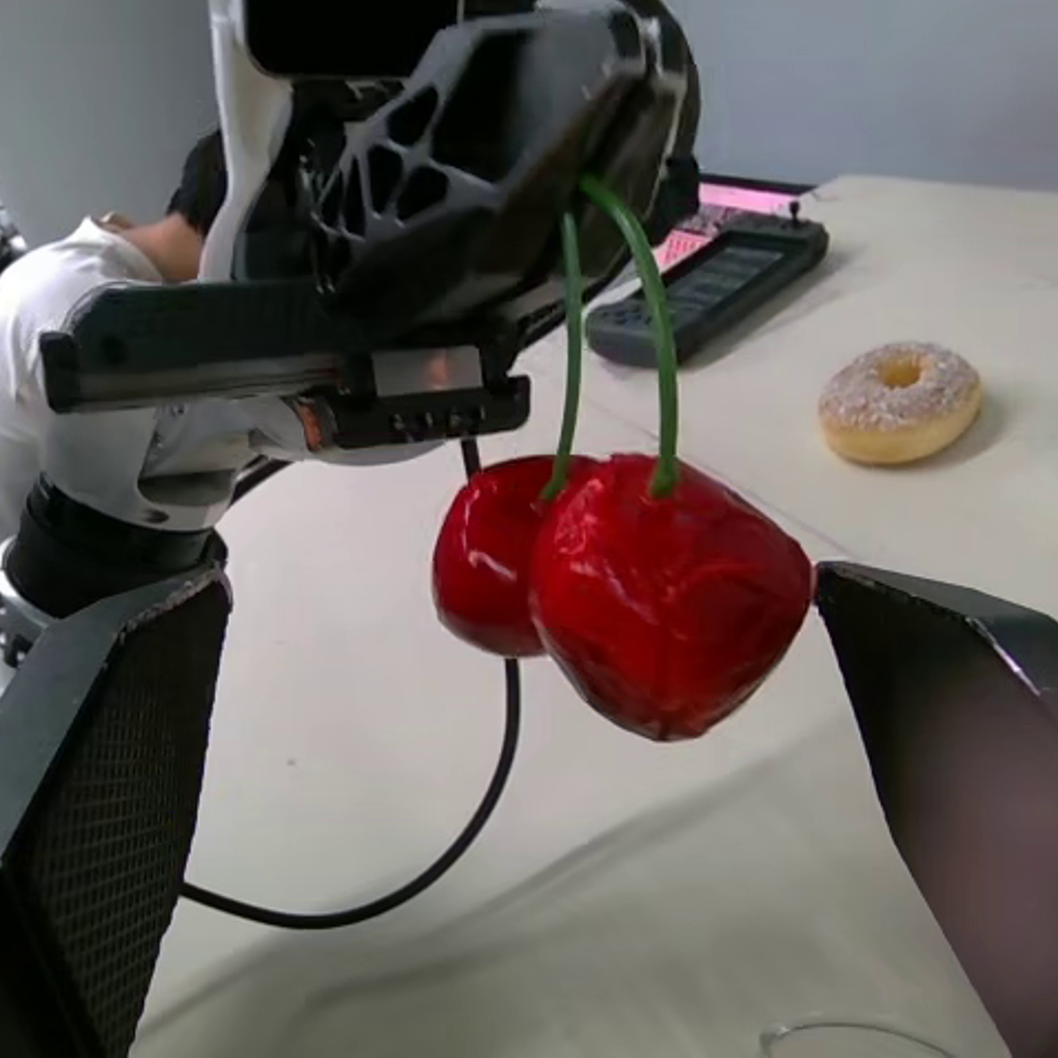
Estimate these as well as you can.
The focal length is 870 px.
breadth of the cherry seen at (670,597) - 1.0 inches
dist the green stem seen at (664,480) to the donut seen at (906,398) - 16.9 inches
camera depth of the donut seen at (906,398) - 17.7 inches
